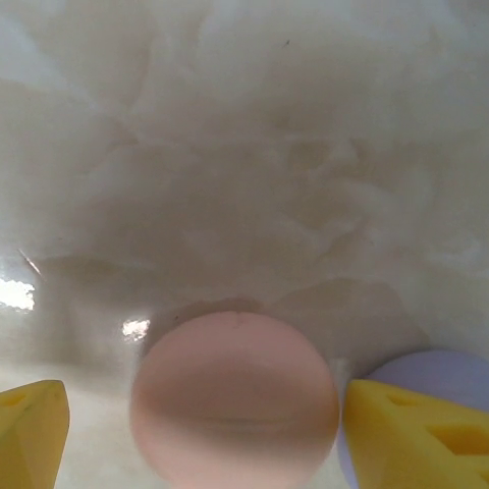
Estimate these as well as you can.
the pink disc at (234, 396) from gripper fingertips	0.3 in
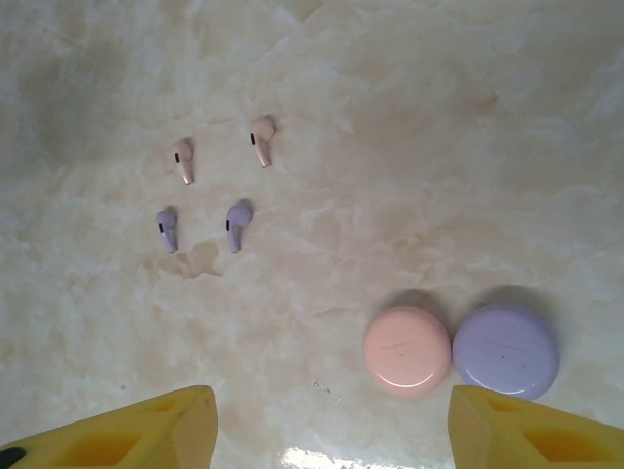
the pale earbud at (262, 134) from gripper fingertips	8.7 in
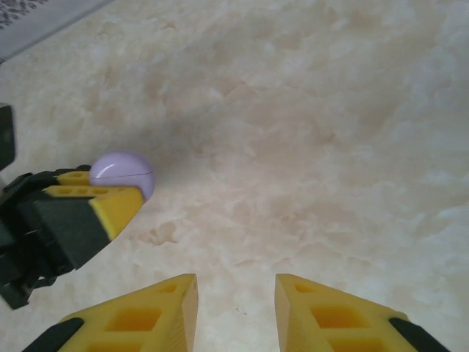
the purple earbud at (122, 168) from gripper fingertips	6.1 in
